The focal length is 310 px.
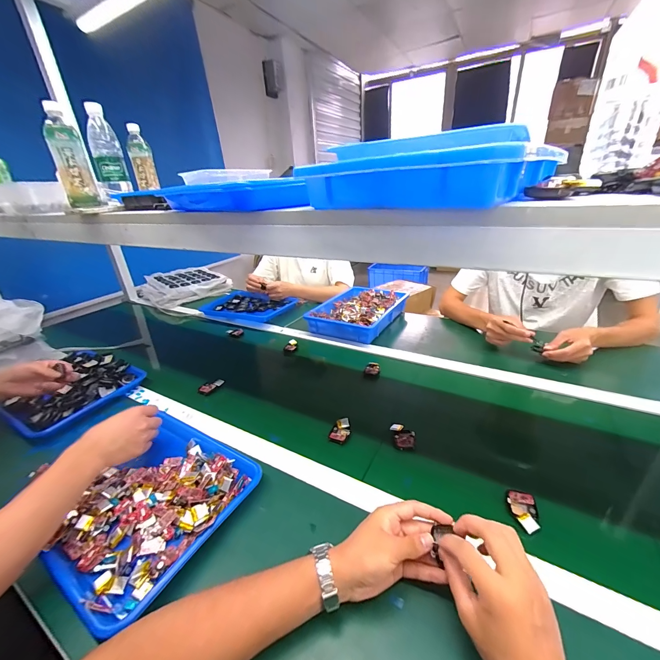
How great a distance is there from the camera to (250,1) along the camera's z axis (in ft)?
6.24

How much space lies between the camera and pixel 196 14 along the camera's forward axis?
174.6cm

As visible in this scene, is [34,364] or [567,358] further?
[567,358]

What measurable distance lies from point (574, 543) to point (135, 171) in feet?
5.23

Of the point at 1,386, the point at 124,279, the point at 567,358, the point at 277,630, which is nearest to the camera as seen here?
the point at 277,630

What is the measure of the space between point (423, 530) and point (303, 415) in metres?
0.41

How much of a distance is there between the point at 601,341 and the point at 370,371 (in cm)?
57.7

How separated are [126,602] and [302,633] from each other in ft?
0.72

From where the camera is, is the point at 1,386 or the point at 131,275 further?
the point at 131,275

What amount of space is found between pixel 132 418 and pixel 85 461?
0.251ft

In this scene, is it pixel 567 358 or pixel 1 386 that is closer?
pixel 1 386

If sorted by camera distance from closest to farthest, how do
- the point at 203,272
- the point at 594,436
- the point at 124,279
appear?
the point at 594,436, the point at 124,279, the point at 203,272

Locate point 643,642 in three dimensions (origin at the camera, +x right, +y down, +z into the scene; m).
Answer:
(0.317, 0.316, 0.309)

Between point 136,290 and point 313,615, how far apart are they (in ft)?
4.97

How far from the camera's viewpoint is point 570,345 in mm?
713

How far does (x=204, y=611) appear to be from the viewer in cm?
29.7

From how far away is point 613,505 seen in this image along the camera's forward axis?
0.81m

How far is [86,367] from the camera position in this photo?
2.700 ft

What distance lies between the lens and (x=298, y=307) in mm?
1197

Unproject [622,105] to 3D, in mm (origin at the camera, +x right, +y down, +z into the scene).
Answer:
(356, -273, 372)

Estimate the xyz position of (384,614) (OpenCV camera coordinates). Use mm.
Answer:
(60, 313, 336)

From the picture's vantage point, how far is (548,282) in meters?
0.89

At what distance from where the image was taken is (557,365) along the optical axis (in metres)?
0.78
